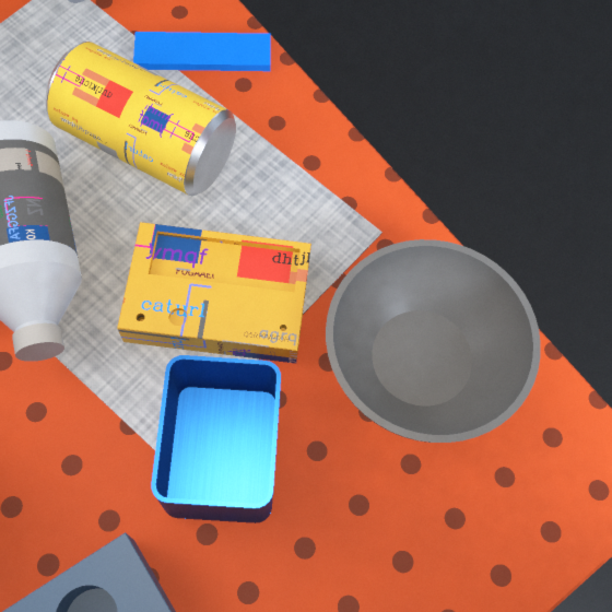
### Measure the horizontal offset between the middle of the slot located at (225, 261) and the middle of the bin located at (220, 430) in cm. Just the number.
12.4

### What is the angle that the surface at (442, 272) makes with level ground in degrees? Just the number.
54

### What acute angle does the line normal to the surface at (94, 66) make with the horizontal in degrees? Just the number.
84

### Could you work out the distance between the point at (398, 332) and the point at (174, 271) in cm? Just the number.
15.9

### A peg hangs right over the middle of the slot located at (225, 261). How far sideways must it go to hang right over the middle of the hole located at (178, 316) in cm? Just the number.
5.0

